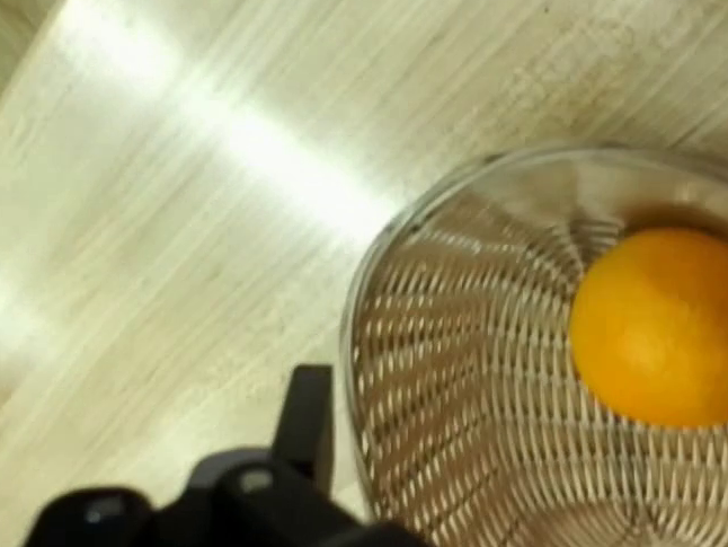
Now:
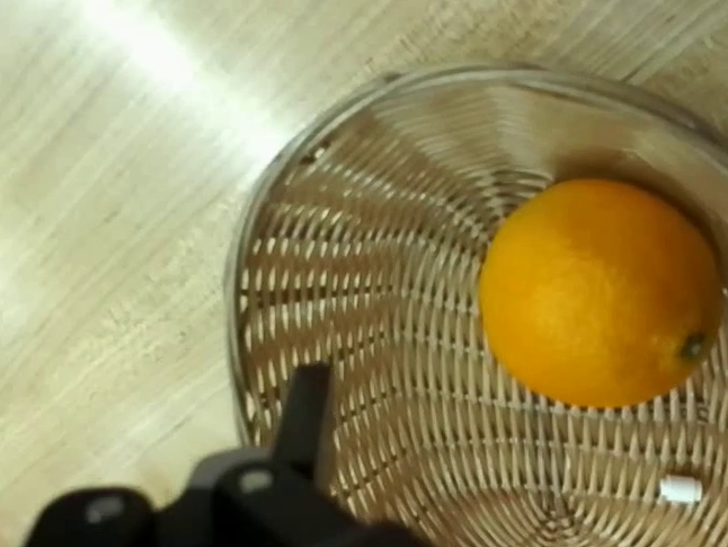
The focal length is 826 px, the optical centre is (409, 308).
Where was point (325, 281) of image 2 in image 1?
[422, 326]
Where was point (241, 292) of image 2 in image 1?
[355, 343]
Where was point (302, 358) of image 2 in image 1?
[405, 394]
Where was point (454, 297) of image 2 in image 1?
[538, 332]
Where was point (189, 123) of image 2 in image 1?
[285, 191]
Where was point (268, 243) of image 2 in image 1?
[376, 300]
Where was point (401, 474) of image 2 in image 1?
[493, 491]
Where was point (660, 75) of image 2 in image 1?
[718, 131]
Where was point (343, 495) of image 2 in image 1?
[448, 518]
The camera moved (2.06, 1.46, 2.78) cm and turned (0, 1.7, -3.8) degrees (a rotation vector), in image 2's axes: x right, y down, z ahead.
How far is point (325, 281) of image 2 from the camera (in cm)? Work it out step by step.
Match in image 1: (422, 326)
Lens distortion: small
Without the rotation = (422, 326) rotated by (0, -1.7, 3.8) degrees = (396, 326)
Disparity in x = 396 - 325 = 71 px
Pixels from centre = 396 - 409 = -13 px
Depth = (focal length * move right - pixels from centre * move ahead) / disparity = (826 * 2.06 - (-13) * 2.78) / 71 = (1701.56 - (-36.14)) / 71 = 1737.7 / 71 = 24.5 cm
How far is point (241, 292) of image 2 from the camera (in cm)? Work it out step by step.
Match in image 1: (355, 343)
Lens distortion: small
Without the rotation = (355, 343) rotated by (0, -1.7, 3.8) degrees = (328, 339)
Disparity in x = 328 - 241 = 87 px
Pixels from centre = 328 - 409 = -81 px
Depth = (focal length * move right - pixels from centre * move ahead) / disparity = (826 * 2.06 - (-81) * 2.78) / 87 = (1701.56 - (-225.18)) / 87 = 1926.74 / 87 = 22.1 cm
